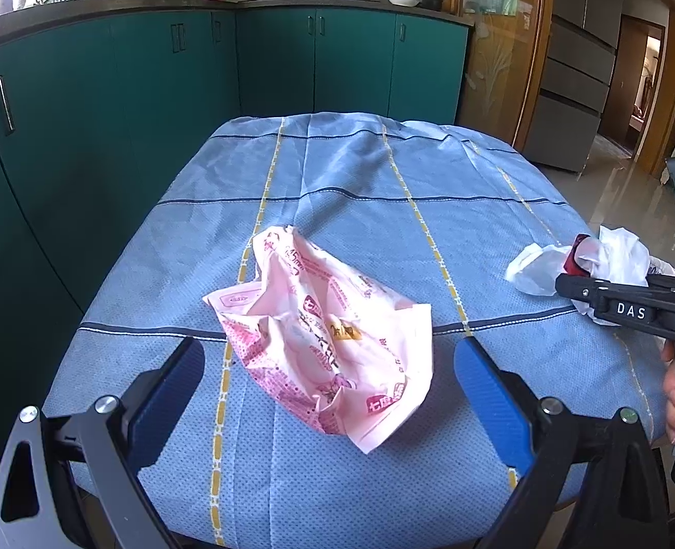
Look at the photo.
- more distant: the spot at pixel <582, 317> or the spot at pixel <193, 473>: The spot at pixel <582, 317>
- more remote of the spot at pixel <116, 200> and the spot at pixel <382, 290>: The spot at pixel <116, 200>
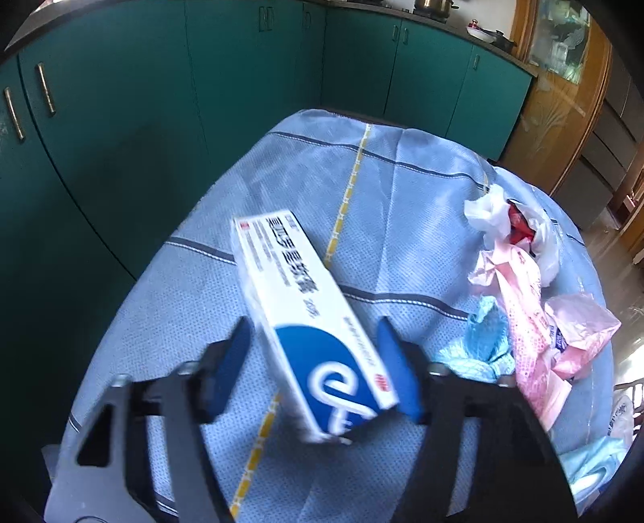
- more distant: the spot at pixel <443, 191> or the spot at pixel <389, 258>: The spot at pixel <443, 191>
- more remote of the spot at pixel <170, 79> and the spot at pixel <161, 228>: The spot at pixel <161, 228>
